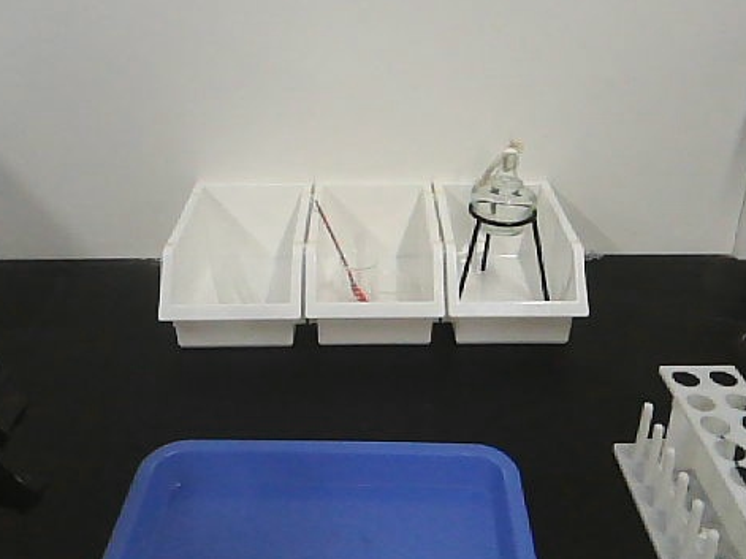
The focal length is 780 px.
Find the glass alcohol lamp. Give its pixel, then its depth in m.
(502, 203), 0.937 m
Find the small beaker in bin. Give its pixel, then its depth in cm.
(344, 290), 98.7 cm
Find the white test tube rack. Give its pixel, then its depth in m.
(721, 463), 0.603 m
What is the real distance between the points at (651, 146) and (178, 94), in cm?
61.8
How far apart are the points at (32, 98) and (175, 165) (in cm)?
19.5
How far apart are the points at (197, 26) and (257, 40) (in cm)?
7.4
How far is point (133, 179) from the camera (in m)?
1.027
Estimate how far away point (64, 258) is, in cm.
107.8
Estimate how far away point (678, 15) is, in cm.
96.1
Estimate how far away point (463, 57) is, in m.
0.969
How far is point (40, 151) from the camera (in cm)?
102.0
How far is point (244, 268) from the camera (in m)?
1.038
